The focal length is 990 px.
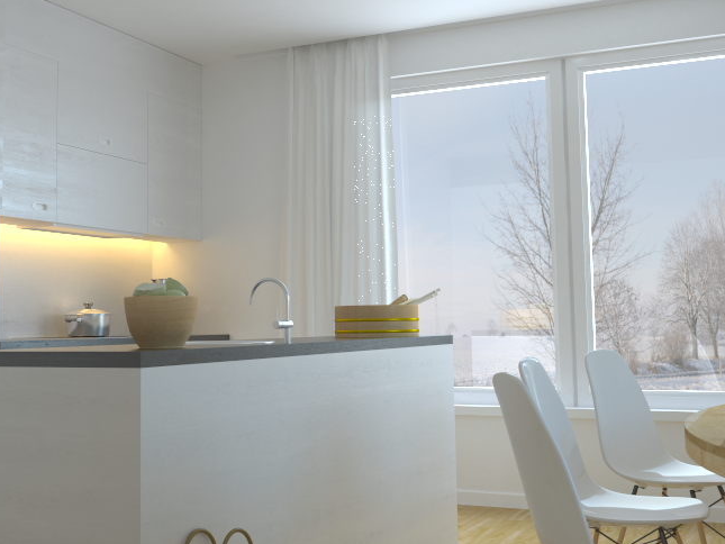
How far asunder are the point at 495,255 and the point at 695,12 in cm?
166

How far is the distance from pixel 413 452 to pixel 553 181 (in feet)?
6.88

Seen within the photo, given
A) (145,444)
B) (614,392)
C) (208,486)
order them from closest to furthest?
(145,444)
(208,486)
(614,392)

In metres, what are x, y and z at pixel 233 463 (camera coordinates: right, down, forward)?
(-0.36, 0.53, 2.77)

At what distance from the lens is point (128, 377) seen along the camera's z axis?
7.88 ft

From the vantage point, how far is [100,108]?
17.8ft

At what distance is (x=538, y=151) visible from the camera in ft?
18.4

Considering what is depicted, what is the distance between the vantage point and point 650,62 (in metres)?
5.38

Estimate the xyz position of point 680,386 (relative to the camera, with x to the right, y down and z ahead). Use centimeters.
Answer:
(164, 59, 527)

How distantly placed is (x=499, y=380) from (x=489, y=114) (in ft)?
12.2

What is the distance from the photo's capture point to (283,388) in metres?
3.06

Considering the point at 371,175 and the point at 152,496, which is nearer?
the point at 152,496

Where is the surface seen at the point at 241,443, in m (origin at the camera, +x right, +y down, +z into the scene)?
(-0.34, 0.48, 2.82)

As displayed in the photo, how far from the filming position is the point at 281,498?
3027 mm

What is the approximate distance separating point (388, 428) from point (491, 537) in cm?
123

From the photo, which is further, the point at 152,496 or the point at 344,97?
the point at 344,97

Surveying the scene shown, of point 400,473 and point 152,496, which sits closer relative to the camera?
point 152,496

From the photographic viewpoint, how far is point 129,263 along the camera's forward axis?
6.28 m

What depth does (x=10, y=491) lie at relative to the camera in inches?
99.7

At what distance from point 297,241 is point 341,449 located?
2.72 metres

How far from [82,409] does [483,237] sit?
3586 mm

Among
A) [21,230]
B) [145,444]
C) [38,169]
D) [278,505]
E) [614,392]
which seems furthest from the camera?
[21,230]

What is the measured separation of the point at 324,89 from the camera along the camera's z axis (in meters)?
5.98
